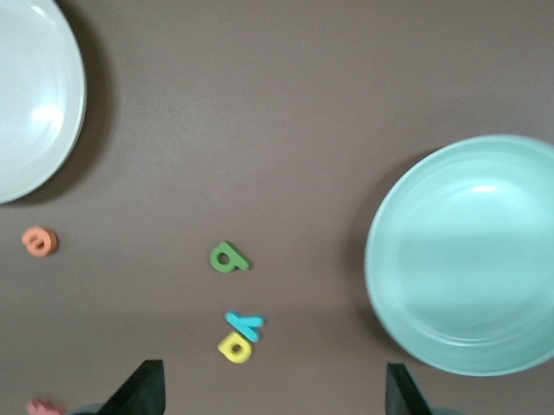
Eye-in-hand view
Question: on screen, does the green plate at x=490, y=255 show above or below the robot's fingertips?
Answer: Above.

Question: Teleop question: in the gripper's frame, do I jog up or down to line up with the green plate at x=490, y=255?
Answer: Up.

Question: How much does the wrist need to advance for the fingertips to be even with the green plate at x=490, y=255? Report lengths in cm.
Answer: 16.3cm.

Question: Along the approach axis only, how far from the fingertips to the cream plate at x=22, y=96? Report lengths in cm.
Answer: 18.3cm.

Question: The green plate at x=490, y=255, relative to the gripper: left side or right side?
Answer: Right.

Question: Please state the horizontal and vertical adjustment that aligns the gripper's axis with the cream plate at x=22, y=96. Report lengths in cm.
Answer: 23.1cm to the left, 16.0cm up.

